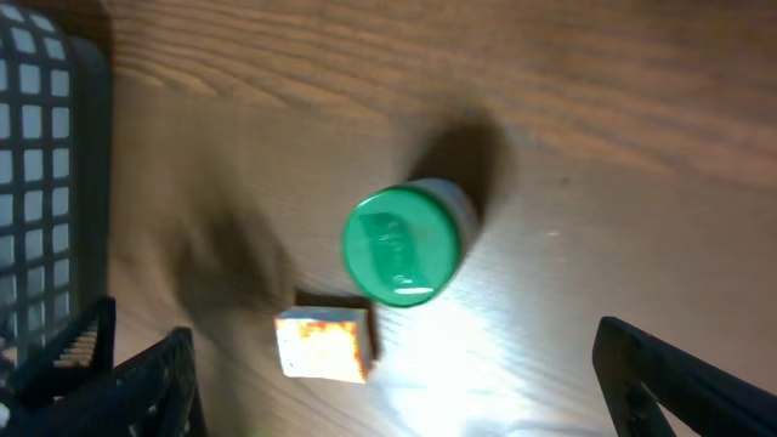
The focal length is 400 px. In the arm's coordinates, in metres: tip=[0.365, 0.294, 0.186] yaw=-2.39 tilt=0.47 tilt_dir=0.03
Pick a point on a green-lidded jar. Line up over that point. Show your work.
Green-lidded jar: pixel (410, 226)
Spot straight below the gripper: (487, 234)
Offset right in the image ≈ -0.030 m
Offset up in the image ≈ 0.015 m
Image right, in the arm's axes = (cos(yaw), sin(yaw)) = (cos(-2.39), sin(-2.39)) = (-0.731, -0.683)
Image up, in the arm's axes = (-sin(yaw), cos(yaw)) = (0.683, -0.731)
Move = offset right × image right + offset up × image up = -0.030 × (-0.731, -0.683) + 0.015 × (0.683, -0.731) = (0.032, 0.010) m
Target = tip + move = (0.365, 0.294) + (0.032, 0.010) = (0.397, 0.304) m
Distance to move = √(0.032² + 0.010²) = 0.034 m
Lined up already (within 0.02 m)? 0.034 ≥ 0.02, so no
